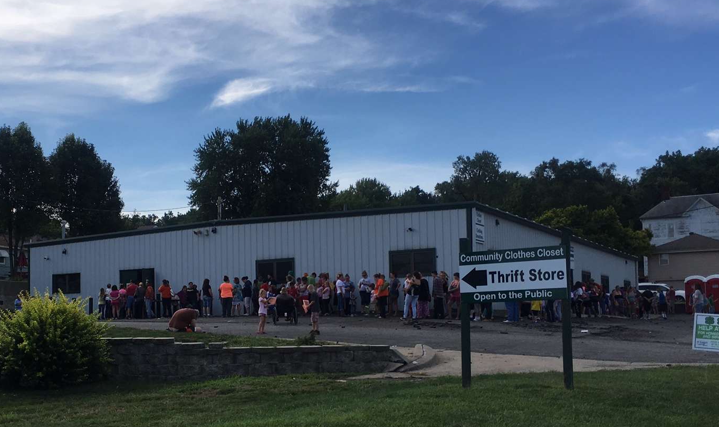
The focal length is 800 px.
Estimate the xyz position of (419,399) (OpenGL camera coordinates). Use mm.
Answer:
(676, -2113, -9121)

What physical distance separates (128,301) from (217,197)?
99.4 ft

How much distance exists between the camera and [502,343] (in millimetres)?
18491

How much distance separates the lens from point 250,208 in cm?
5937

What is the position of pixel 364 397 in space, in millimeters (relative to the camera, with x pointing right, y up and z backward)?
(59, -2325, -10138)

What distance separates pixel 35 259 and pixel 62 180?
26.8 meters

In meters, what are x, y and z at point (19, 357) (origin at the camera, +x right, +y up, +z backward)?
(-5.57, -2.35, -13.07)

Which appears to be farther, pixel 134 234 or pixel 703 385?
pixel 134 234

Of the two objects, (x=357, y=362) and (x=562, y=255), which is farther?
(x=357, y=362)

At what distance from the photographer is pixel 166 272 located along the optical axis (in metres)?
32.5

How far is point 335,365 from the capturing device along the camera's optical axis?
14.3m

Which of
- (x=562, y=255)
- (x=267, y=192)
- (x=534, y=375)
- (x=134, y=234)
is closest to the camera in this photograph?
(x=562, y=255)

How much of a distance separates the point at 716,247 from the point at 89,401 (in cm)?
6223

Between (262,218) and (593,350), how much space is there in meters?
15.5

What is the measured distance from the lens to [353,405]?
9307mm

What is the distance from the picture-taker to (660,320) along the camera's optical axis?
3298 centimetres

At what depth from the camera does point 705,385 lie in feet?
35.3

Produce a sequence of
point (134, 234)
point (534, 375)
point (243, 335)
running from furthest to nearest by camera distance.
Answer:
1. point (134, 234)
2. point (243, 335)
3. point (534, 375)

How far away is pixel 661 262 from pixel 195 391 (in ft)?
205

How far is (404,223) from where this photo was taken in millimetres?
27964

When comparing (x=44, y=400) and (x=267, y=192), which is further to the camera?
(x=267, y=192)

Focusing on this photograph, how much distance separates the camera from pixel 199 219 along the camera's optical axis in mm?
62818

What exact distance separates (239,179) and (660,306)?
32.6 meters
